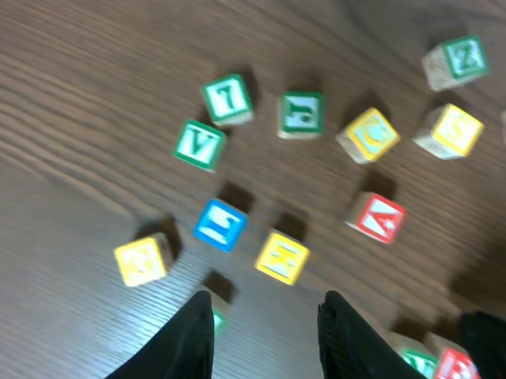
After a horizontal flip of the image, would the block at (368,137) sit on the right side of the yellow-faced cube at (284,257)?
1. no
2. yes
1. no

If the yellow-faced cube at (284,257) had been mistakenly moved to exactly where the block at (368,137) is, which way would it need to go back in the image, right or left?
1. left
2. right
1. left

